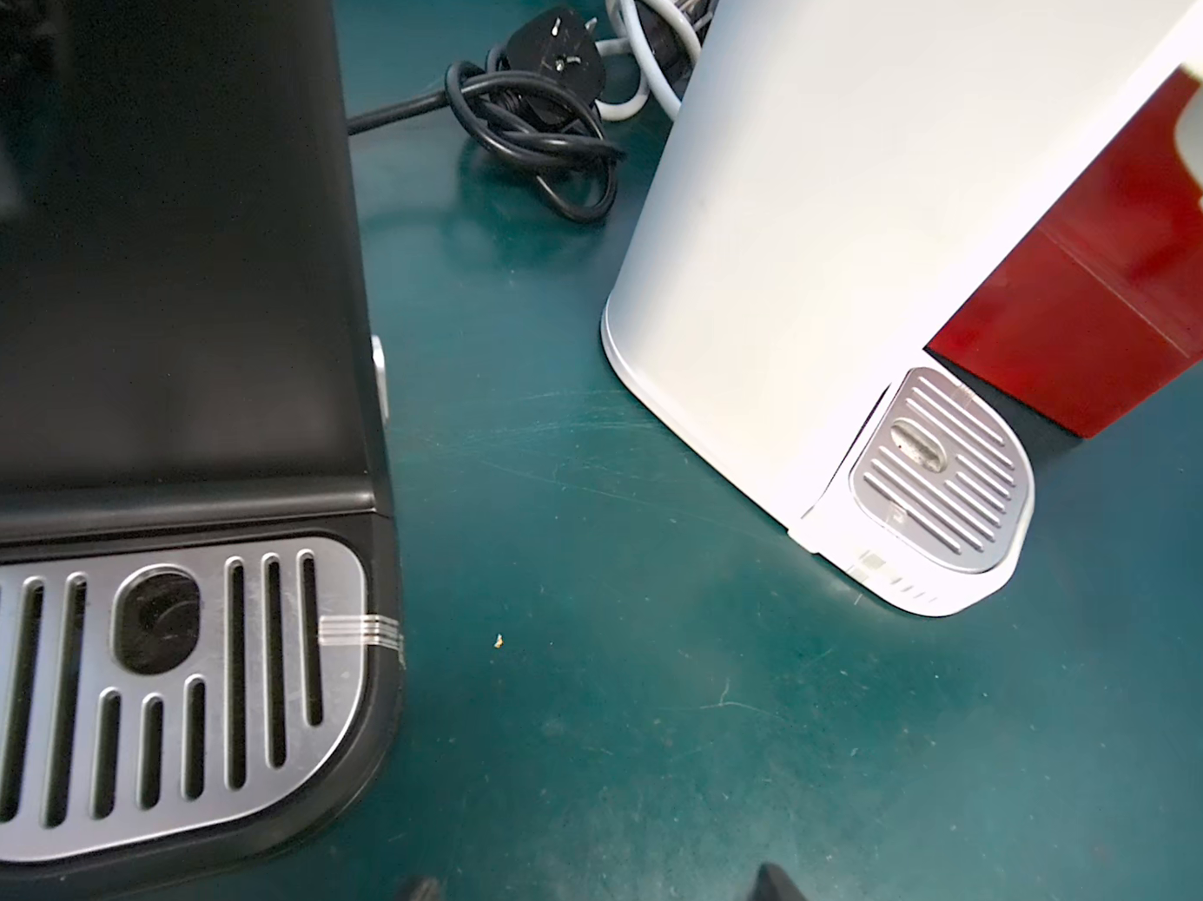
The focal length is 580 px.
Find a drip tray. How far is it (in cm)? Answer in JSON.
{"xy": [148, 706], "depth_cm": 14.4}
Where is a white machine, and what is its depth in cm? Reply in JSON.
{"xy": [889, 127], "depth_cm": 13.6}
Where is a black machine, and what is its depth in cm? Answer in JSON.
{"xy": [78, 358], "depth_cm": 12.3}
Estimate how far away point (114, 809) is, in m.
0.14
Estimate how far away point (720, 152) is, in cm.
15.5
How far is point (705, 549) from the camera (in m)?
0.22
